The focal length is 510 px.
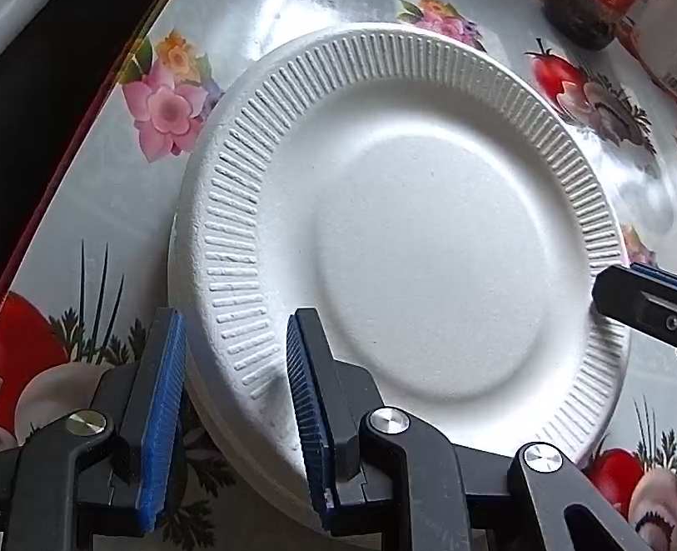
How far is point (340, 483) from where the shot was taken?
0.08 meters

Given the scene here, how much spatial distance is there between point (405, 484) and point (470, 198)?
0.445 ft

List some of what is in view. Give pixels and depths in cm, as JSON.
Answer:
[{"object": "white foam plate", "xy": [401, 236], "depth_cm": 17.1}]

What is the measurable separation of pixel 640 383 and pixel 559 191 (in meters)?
0.11

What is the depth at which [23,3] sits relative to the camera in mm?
198

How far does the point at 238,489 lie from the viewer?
0.483 ft

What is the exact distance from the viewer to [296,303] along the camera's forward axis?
147mm

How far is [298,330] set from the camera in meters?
0.12

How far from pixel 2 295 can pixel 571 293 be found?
0.653ft

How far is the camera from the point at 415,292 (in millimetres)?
168

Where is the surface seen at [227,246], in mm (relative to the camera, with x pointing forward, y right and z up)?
(135, -30, 8)

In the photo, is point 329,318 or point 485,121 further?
point 485,121

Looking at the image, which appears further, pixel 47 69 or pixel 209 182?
pixel 47 69

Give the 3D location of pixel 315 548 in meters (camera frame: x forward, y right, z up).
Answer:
(0.148, -0.003, -0.088)

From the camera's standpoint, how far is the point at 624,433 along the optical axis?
206 millimetres

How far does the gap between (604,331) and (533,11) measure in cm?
27.4

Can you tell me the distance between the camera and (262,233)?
14.5 cm

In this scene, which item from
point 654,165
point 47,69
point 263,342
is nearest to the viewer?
point 263,342
